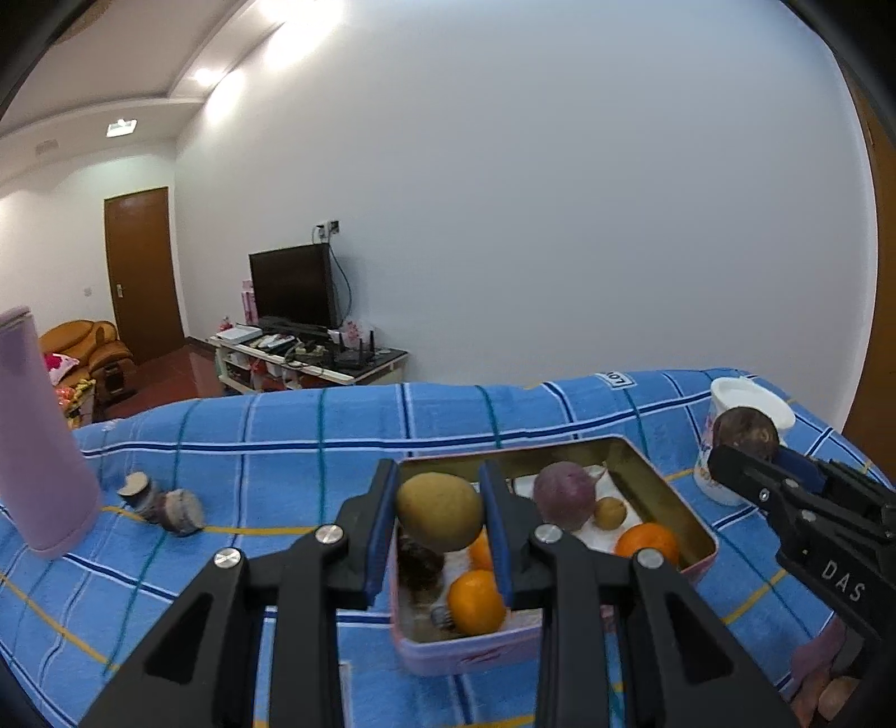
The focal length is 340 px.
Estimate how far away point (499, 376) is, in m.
1.419
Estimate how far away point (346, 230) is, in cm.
157.4
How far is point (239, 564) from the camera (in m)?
0.063
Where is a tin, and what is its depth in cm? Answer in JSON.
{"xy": [681, 507], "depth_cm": 18.7}
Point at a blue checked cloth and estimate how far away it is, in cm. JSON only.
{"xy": [269, 448], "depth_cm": 28.2}
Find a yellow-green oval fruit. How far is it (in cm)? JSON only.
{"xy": [440, 511], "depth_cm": 9.8}
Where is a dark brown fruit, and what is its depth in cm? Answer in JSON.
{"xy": [420, 560], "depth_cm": 18.5}
